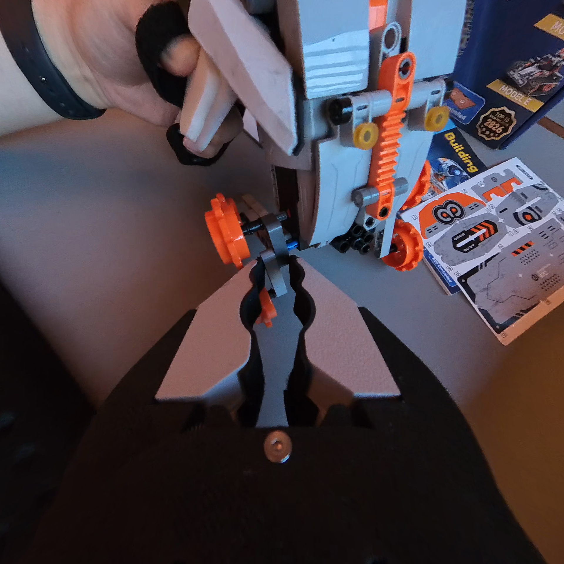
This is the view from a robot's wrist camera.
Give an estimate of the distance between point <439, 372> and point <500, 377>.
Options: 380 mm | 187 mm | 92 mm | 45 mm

45 mm

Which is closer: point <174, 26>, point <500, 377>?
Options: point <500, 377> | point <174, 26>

point <174, 26>

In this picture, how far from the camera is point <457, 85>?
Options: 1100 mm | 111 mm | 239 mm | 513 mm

239 mm

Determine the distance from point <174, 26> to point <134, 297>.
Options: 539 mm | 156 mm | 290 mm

156 mm

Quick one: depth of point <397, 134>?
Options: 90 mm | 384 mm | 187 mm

90 mm

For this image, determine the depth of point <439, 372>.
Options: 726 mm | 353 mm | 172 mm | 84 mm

172 mm

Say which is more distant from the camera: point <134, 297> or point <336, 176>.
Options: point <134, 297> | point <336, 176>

point <134, 297>

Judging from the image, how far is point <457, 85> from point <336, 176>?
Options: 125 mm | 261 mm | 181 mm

261 mm

